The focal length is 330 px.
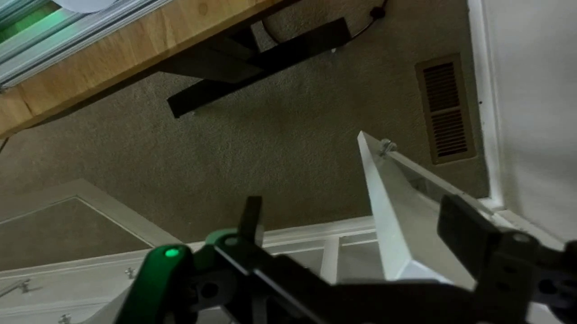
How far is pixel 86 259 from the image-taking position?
1.433 metres

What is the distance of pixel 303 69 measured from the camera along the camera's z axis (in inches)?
44.79

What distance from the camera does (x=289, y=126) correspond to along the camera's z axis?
118.0 cm

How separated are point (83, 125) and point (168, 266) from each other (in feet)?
4.833

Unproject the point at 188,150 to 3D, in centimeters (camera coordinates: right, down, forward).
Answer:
(-39.1, -5.5, 126.4)

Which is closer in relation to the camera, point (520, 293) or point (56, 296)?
point (520, 293)

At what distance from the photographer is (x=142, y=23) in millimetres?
448

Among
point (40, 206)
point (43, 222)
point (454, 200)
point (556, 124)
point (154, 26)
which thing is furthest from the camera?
point (43, 222)

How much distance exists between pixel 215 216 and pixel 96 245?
0.570 meters

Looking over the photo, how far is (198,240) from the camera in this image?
1326mm

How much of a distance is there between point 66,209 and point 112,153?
347 mm

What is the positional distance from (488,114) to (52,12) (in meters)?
1.106

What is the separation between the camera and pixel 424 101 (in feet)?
3.583

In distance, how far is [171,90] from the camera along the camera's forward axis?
1.233 meters

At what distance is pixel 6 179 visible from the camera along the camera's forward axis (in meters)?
1.441

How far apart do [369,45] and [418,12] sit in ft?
0.565

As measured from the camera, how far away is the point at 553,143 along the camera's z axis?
0.760m

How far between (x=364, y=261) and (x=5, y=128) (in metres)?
0.980

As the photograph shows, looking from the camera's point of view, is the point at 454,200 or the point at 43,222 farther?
the point at 43,222

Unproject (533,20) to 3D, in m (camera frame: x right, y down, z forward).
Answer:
(0.552, -0.329, 0.754)

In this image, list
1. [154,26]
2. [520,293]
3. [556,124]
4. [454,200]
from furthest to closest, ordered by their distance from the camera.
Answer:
[556,124] → [154,26] → [454,200] → [520,293]

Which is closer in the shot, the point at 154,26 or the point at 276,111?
the point at 154,26

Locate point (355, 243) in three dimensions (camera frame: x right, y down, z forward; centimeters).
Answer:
(21.3, 26.3, 109.4)
